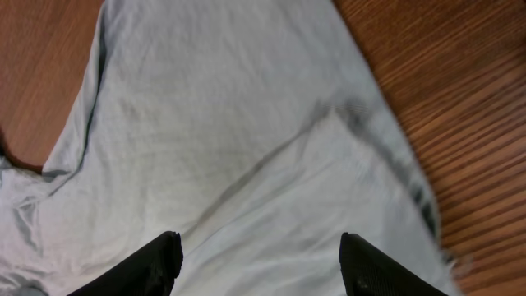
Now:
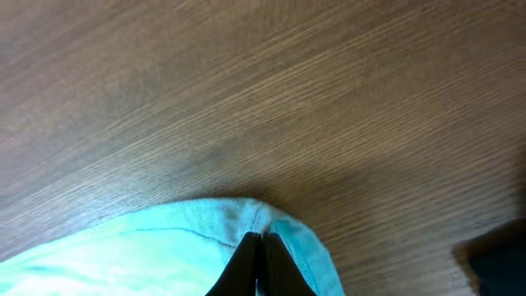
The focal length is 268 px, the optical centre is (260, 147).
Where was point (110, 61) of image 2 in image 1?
out of view
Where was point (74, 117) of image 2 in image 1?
out of view
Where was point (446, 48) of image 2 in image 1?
out of view
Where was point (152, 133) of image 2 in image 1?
out of view
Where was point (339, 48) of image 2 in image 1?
out of view
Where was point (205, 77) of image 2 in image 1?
out of view
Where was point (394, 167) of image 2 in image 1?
out of view
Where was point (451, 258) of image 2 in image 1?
out of view
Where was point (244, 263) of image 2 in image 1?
on the gripper
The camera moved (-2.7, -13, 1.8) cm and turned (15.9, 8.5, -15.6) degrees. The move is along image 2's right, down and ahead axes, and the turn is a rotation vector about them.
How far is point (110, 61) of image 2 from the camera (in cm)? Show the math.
In image 1: out of view, so can't triangulate
Depth ≈ 24.2 cm
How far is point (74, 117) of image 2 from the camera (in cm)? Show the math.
In image 1: out of view, so can't triangulate
Depth ≈ 24.4 cm
